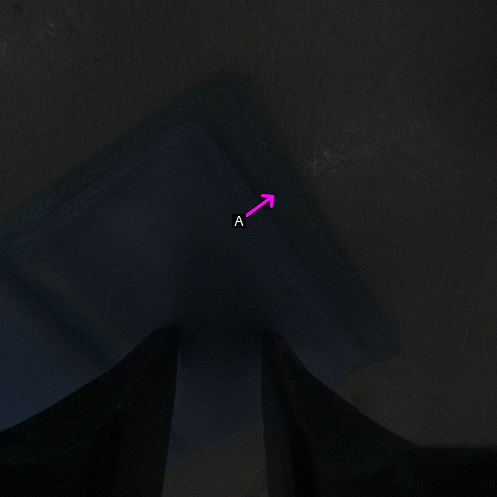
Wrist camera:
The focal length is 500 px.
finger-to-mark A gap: 0.045 m
